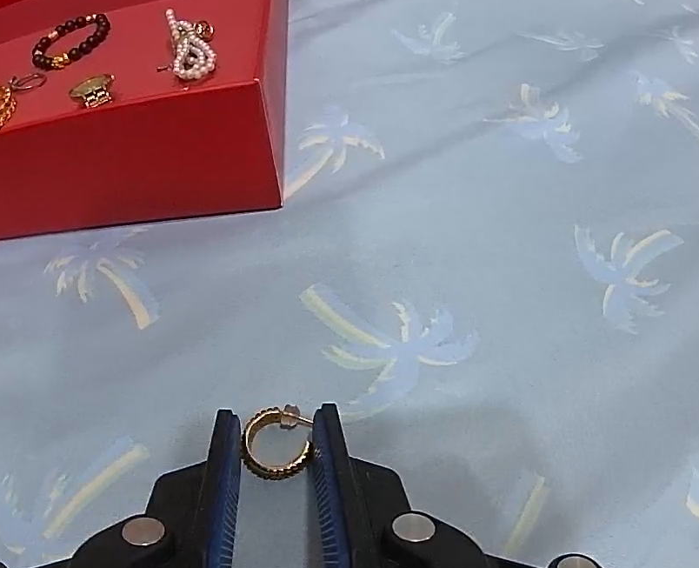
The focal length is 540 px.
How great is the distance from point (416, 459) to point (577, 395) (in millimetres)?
47

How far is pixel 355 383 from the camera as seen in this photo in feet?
0.451

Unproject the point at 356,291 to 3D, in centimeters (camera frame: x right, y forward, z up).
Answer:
(0.2, 15.6, -0.2)

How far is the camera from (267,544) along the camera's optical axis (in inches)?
4.34

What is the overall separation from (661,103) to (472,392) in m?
0.191

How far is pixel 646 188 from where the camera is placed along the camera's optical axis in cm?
18.4

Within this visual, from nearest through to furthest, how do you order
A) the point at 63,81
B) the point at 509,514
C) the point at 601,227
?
the point at 509,514 < the point at 601,227 < the point at 63,81

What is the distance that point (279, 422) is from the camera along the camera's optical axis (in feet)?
0.428

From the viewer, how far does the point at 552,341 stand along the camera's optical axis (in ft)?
0.469

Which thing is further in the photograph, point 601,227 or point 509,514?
point 601,227

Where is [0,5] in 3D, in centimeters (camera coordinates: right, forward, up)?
(-25.3, 30.1, 21.4)

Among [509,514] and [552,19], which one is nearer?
[509,514]

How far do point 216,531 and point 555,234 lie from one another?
13.9cm

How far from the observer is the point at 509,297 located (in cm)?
15.3

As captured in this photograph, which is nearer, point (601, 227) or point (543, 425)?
point (543, 425)

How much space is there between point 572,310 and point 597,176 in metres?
0.069

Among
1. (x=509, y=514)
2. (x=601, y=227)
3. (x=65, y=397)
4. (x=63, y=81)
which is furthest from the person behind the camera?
(x=63, y=81)

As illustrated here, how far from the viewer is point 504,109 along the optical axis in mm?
214

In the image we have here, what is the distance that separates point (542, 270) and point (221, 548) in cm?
12.4

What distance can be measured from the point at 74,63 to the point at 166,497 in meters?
0.293

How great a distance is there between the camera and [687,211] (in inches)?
6.93

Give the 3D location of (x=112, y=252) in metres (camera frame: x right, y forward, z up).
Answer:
(-0.081, 0.172, 0.011)

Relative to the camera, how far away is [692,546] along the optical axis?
0.101 metres
